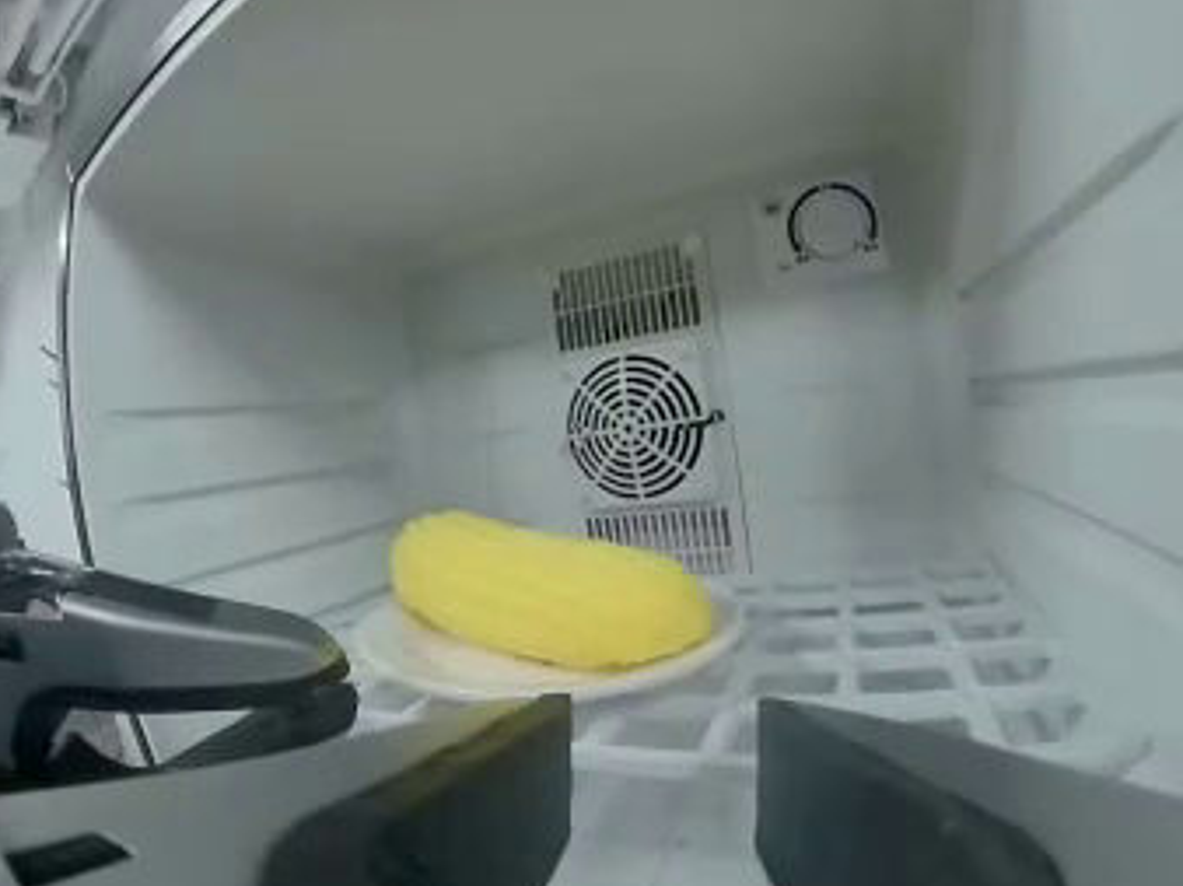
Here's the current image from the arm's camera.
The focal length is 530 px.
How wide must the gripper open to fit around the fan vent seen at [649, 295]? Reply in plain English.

Somewhere near 5.0 cm.

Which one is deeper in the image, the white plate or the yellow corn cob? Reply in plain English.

My answer is the white plate.

